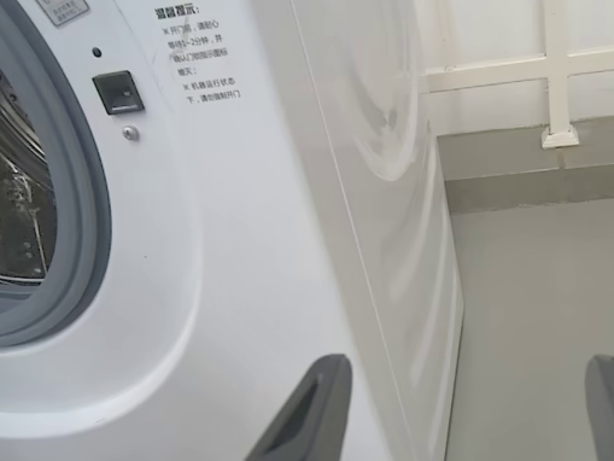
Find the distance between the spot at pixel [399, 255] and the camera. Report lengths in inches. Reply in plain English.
Measured from the camera, the spot at pixel [399, 255] is 19.1 in away.
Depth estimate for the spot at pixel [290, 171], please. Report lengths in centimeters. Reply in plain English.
Along the camera's viewing axis, the spot at pixel [290, 171] is 31.9 cm out.
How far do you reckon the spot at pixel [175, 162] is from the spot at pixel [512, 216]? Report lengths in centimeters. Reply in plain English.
The distance separating the spot at pixel [175, 162] and the spot at pixel [512, 216] is roughly 75.9 cm.
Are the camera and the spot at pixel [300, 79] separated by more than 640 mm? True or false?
False
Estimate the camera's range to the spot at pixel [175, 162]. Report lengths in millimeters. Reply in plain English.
Relative to the camera, the spot at pixel [175, 162] sits at a depth of 353 mm.
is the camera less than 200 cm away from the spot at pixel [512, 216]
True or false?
True
